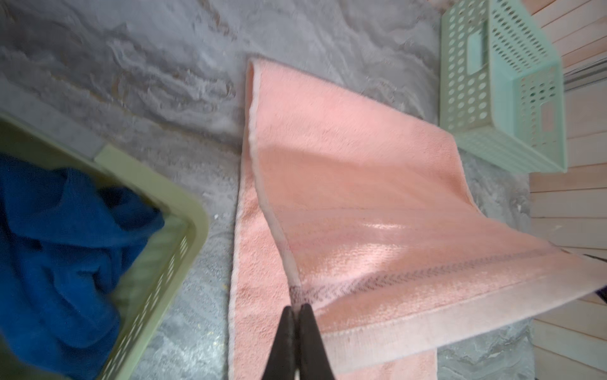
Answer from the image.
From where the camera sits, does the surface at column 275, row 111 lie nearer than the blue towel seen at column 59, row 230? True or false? False.
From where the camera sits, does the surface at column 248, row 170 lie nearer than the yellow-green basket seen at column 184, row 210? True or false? False.
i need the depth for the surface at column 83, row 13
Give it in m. 0.172 m.
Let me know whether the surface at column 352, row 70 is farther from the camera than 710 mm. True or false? False.
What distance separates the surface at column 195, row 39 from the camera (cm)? 20.8 cm.
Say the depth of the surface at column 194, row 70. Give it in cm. 20.6 cm.
